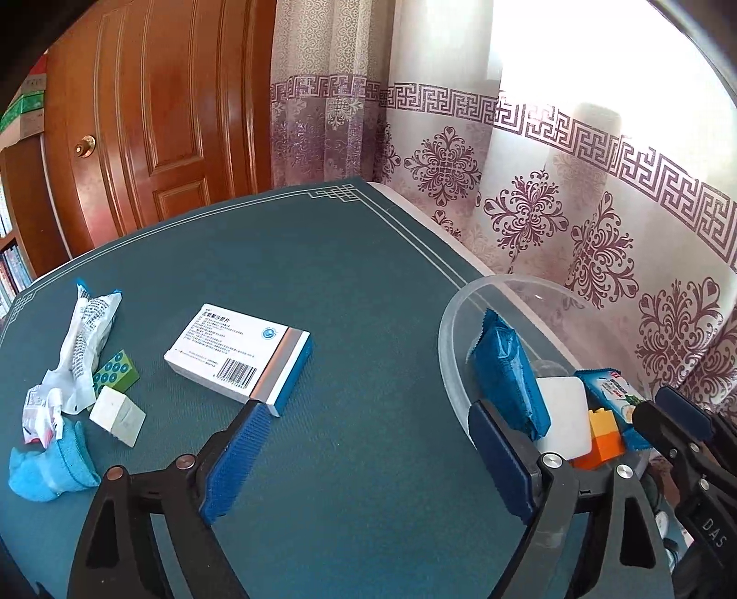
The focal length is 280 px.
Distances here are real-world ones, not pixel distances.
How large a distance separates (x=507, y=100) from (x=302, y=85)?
362 mm

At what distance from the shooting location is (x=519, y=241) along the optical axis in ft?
1.037

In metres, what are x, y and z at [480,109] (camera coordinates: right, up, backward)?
(0.171, 0.334, -0.325)

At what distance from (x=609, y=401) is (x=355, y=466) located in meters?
0.204

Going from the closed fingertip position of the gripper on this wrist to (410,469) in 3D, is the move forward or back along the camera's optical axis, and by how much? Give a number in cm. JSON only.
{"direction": "forward", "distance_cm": 3.0}

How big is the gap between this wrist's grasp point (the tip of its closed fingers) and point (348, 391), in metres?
0.069

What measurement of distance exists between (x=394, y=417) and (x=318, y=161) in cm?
49.4

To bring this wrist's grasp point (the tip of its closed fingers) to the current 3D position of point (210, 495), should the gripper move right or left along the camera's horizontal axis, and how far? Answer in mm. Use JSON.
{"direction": "left", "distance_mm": 44}

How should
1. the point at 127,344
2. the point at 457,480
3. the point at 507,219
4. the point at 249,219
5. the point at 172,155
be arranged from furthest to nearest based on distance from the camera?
the point at 172,155
the point at 249,219
the point at 507,219
the point at 127,344
the point at 457,480

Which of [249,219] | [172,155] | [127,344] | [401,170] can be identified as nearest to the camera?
[127,344]

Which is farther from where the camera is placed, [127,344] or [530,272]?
[530,272]

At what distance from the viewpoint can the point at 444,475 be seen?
0.158 metres

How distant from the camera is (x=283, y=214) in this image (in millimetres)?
371

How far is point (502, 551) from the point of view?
4.70 inches

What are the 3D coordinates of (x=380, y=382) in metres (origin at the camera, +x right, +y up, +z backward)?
(0.007, -0.042, -0.204)

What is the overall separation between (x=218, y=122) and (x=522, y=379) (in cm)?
97.2

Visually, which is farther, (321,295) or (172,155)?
(172,155)

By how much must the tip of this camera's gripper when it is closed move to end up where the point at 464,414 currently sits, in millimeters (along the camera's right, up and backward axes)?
(54, -17, -21)

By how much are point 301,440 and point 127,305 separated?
0.824 feet

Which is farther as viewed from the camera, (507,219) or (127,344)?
(507,219)

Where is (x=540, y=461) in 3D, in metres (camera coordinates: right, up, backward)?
(0.051, -0.042, -0.067)

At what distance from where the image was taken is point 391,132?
403 millimetres

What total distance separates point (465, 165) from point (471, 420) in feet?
1.460

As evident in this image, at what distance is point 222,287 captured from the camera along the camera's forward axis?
0.257 metres

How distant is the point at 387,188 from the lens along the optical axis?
47.3 cm

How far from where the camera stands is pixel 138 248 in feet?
0.987

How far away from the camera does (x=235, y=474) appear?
0.255ft
